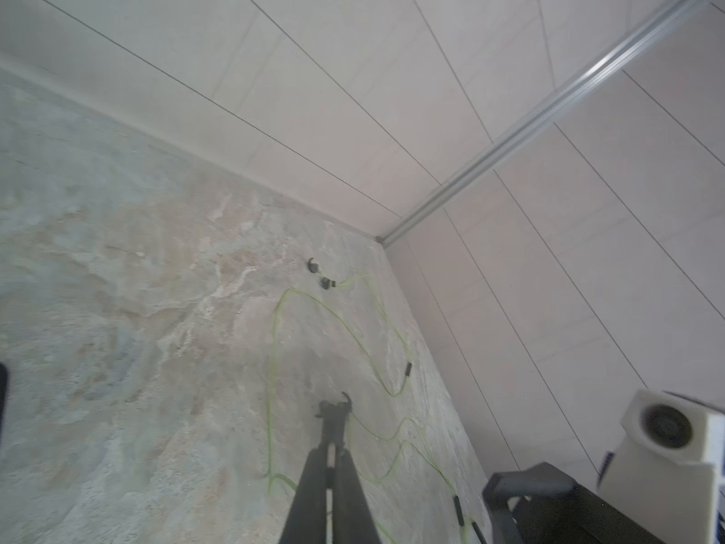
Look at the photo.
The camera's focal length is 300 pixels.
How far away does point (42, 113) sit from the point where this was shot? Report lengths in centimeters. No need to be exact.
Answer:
roughly 27 cm
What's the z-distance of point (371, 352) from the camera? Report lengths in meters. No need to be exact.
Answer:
roughly 0.50 m
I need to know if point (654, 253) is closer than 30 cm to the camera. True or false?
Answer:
false
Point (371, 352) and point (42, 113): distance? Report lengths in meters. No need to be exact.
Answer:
roughly 0.49 m
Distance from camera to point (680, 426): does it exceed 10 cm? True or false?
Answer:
true
